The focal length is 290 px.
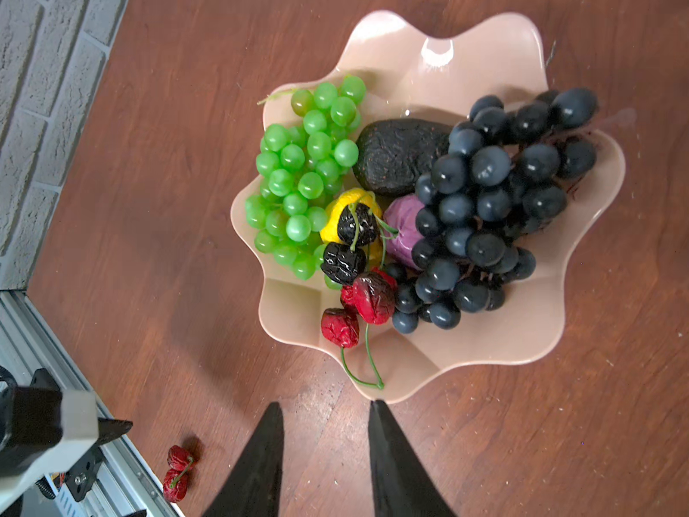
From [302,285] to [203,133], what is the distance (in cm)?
25.4

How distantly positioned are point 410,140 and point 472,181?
0.065 metres

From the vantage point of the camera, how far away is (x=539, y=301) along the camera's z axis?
177 mm

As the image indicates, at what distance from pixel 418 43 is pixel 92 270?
0.525 meters

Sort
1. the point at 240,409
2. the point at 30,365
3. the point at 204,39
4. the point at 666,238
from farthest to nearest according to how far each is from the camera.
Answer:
1. the point at 30,365
2. the point at 204,39
3. the point at 240,409
4. the point at 666,238

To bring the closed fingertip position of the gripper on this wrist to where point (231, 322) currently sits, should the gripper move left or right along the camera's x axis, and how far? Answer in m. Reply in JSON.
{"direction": "left", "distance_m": 0.122}

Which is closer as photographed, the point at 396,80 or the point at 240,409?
the point at 396,80

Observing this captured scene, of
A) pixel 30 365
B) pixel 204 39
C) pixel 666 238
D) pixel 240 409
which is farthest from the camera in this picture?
pixel 30 365

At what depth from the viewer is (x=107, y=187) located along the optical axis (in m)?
0.434

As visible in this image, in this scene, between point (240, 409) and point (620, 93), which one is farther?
point (240, 409)

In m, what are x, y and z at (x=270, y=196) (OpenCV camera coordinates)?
(-0.061, -0.047, 0.231)

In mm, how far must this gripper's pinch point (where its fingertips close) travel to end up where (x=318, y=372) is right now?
196

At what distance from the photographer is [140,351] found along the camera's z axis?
37.4 centimetres

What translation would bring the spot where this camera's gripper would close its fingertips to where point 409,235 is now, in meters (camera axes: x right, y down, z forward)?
(0.050, -0.064, 0.106)

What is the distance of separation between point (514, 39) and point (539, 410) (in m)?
0.234

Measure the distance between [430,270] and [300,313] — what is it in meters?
0.116

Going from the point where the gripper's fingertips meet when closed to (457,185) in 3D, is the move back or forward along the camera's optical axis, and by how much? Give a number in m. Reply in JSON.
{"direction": "forward", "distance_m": 0.059}

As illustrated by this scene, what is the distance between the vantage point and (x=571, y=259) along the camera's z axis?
0.722ft

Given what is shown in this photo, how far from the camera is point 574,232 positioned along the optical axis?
0.570 ft

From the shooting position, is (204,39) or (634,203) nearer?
(634,203)

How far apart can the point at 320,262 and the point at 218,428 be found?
22.9 cm

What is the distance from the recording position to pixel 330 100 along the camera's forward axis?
211mm

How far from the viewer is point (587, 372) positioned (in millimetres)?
213

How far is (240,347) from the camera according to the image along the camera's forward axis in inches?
12.48

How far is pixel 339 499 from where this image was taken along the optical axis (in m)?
0.264

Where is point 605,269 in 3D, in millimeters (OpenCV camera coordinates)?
(180, 7, 213)

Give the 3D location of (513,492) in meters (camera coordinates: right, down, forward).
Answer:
(0.121, 0.158, 0.222)
